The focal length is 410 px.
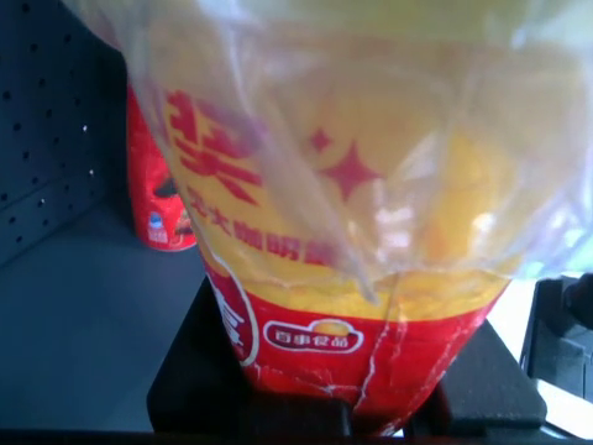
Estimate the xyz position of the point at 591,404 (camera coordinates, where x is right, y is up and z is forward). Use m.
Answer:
(0.353, -0.219, 0.491)

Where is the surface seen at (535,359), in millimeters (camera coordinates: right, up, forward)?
(306, -175, 523)

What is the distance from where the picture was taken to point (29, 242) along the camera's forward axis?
1.115 feet

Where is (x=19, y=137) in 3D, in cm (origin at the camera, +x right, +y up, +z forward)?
(-19.9, 6.1, 28.8)

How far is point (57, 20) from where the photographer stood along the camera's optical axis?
0.271 meters

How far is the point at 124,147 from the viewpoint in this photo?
0.388 m

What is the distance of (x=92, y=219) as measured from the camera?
38.1 centimetres

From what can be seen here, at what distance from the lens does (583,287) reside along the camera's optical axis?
54.7 centimetres

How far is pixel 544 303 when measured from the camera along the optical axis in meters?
0.597

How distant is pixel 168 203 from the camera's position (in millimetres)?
368

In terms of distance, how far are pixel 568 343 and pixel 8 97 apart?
0.676 meters

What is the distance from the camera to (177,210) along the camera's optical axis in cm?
37.2

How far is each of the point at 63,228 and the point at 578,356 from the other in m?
0.634

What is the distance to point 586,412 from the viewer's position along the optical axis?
48.4cm
